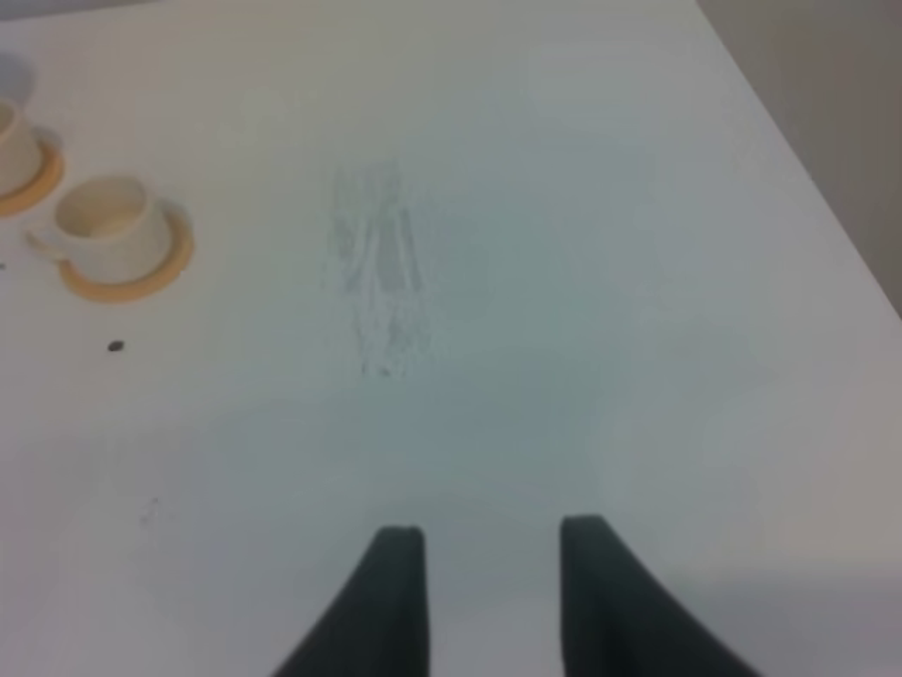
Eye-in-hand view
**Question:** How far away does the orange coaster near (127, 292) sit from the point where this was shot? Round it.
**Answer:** 47 centimetres

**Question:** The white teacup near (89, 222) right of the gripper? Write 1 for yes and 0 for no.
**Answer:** 0

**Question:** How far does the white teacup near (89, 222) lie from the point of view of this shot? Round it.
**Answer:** 48 centimetres

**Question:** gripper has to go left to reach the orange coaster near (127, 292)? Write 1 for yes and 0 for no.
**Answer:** 1

